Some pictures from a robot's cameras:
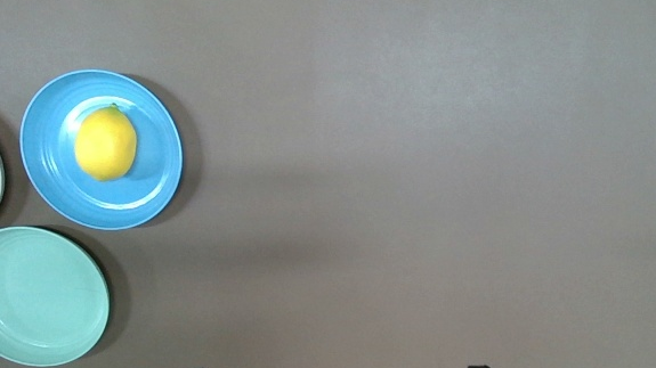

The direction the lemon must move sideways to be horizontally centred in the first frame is right.
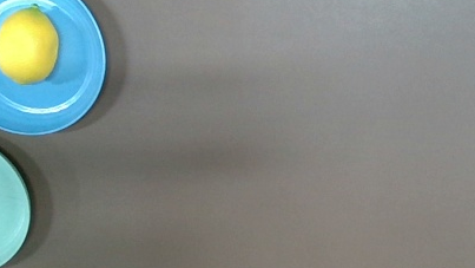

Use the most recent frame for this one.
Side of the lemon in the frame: left.
